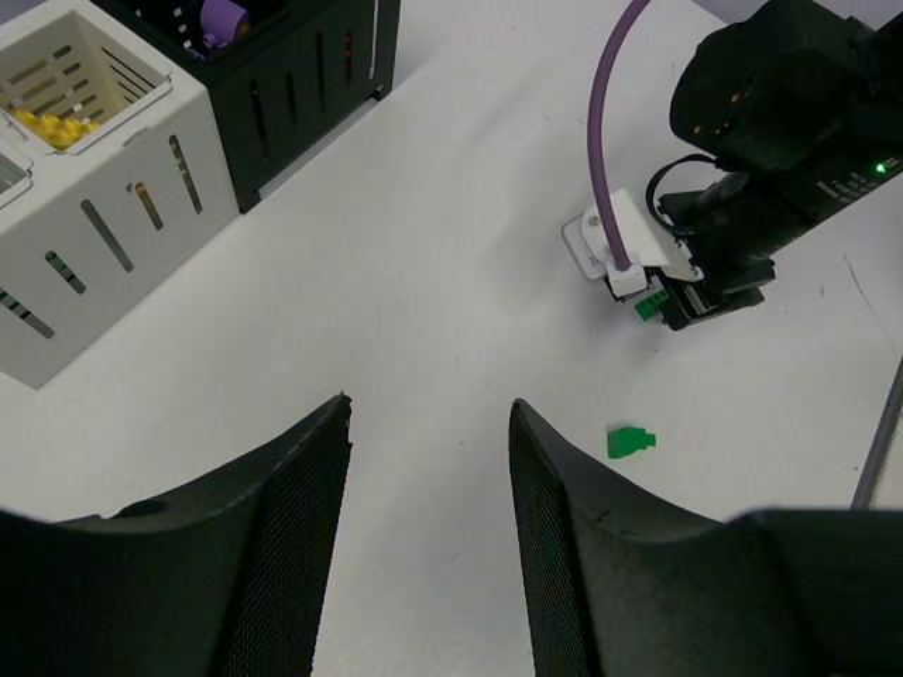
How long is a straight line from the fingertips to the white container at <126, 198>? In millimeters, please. 271
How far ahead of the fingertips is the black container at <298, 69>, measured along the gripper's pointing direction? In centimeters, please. 30
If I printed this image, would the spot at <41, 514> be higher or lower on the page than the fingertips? lower
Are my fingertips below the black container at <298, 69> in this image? yes
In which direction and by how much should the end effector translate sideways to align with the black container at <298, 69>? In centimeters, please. 10 to the left
